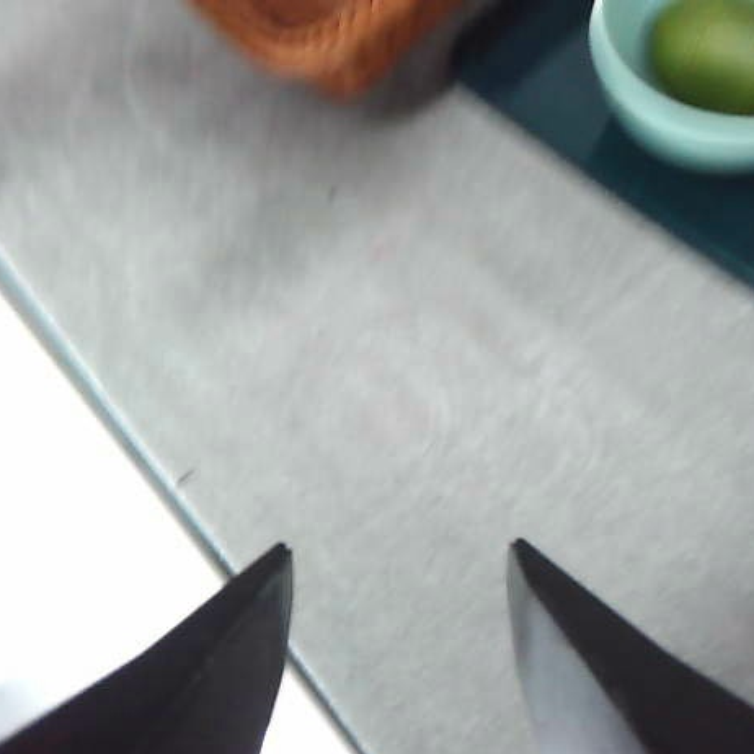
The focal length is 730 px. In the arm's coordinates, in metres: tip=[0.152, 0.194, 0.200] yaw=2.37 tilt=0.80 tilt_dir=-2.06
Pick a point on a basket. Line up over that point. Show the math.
Basket: pixel (327, 33)
Spot straight below the gripper: (523, 639)
Offset right in the picture ≈ -0.063 m
Offset up in the picture ≈ 0.247 m
Picture right, in the arm's axes = (cos(yaw), sin(yaw)) = (cos(2.37), sin(2.37)) = (-0.717, 0.697)
Picture up, in the arm's axes = (-sin(yaw), cos(yaw)) = (-0.697, -0.717)
Move = offset right × picture right + offset up × picture up = -0.063 × (-0.717, 0.697) + 0.247 × (-0.697, -0.717) = (-0.127, -0.221) m
Goal = tip + move = (0.152, 0.194) + (-0.127, -0.221) = (0.025, -0.027) m
Length of the move = √((-0.127)² + (-0.221)²) = 0.255 m
Lined up to begin with (within 0.02 m)? 0.255 ≥ 0.02, so no
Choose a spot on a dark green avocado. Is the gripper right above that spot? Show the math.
Dark green avocado: pixel (746, 54)
Spot straight below the gripper: (523, 639)
Offset right in the picture ≈ 0.103 m
Offset up in the picture ≈ 0.212 m
Picture right, in the arm's axes = (cos(yaw), sin(yaw)) = (cos(2.37), sin(2.37)) = (-0.717, 0.697)
Picture up, in the arm's axes = (-sin(yaw), cos(yaw)) = (-0.697, -0.717)
Move = offset right × picture right + offset up × picture up = 0.103 × (-0.717, 0.697) + 0.212 × (-0.697, -0.717) = (-0.222, -0.080) m
Goal = tip + move = (0.152, 0.194) + (-0.222, -0.080) = (-0.070, 0.114) m
Length of the move = √((-0.222)² + (-0.080)²) = 0.236 m
Lined up (within 0.02 m)? 0.236 ≥ 0.02, so no
